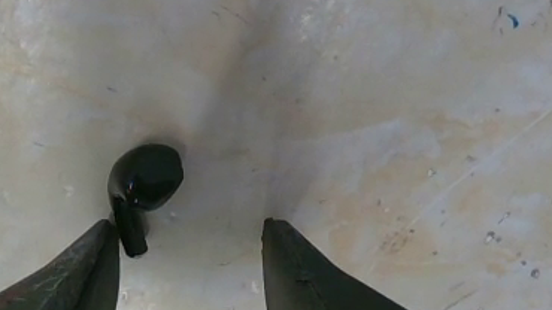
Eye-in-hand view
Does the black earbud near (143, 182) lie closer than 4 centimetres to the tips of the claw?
yes

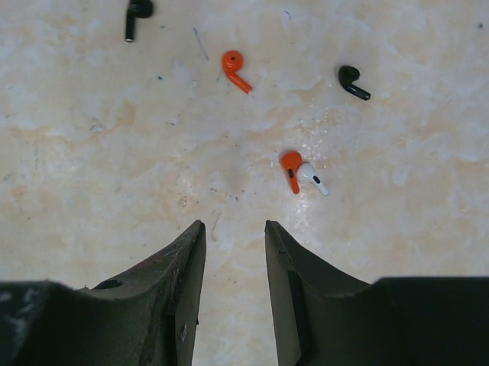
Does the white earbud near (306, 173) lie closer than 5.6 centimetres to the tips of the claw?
no

